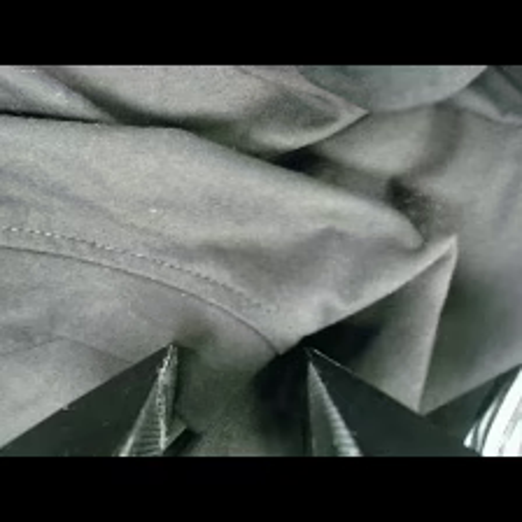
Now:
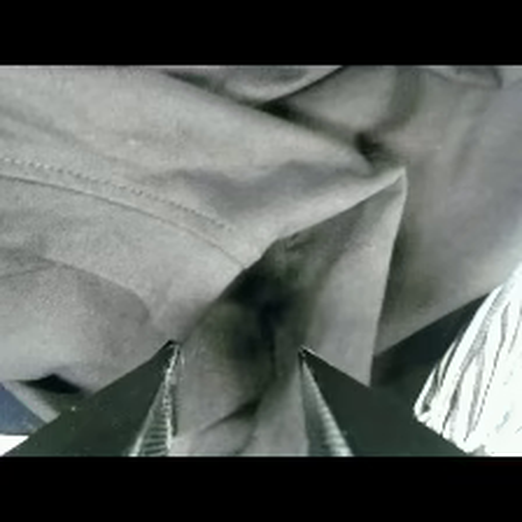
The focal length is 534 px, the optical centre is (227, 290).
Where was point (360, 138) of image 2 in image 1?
[392, 187]
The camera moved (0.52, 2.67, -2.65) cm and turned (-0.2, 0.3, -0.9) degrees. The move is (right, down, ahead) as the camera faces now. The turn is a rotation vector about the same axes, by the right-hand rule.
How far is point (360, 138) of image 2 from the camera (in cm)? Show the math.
Same point in image 1: (392, 187)
Lens distortion: small
Corrected for the turn = (392, 187) rotated by (0.2, -0.3, 0.9) degrees = (391, 188)
Parallax in y = 188 − 138 = 50 px
Pixels from centre = 188 − 290 = -102 px
Depth = (focal length × move down − pixels from centre × move ahead) / parallax = (534 × 2.67 − (-102) × (-2.65)) / 50 = (1425.78 − 270.3) / 50 = 1155.48 / 50 = 23.1 cm
